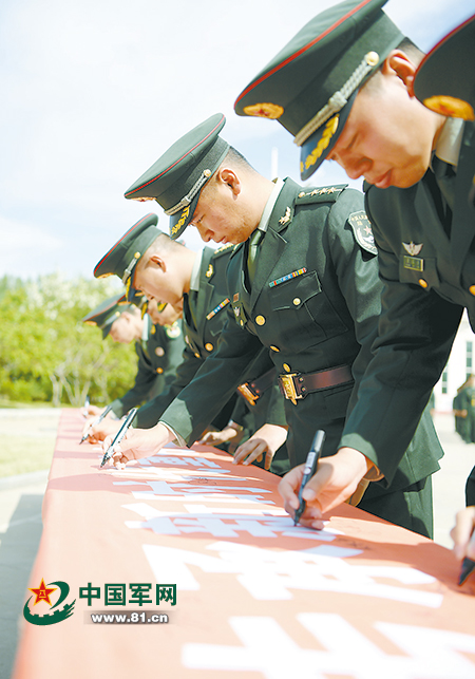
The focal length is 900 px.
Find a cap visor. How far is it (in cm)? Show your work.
Position in the image: (323, 140)
Opposite edges: (300, 175), (357, 90)
Size in the image = sqrt((357 - 300)**2 + (175 - 90)**2) = 102 px
Physical size ~ 16.4 cm
Depth = focal length * physical size / size in the image = 900 * 16.4 / 102 = 144.7 cm
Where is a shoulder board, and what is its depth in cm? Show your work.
Position in the image: (320, 194)
Opposite edges: (296, 199), (347, 185)
Size in the image = sqrt((347 - 296)**2 + (199 - 185)**2) = 53 px
Physical size ~ 12.0 cm
Depth = focal length * physical size / size in the image = 900 * 12.0 / 53 = 203.8 cm
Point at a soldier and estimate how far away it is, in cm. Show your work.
Position in the image: (285, 307)
Opposite edges: (196, 127), (421, 532)
Size in the image = sqrt((421 - 196)**2 + (532 - 127)**2) = 463 px
Physical size ~ 103.5 cm
Depth = focal length * physical size / size in the image = 900 * 103.5 / 463 = 201.2 cm
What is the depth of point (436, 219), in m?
1.433
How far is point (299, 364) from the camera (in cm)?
200.7
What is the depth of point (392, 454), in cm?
151.2
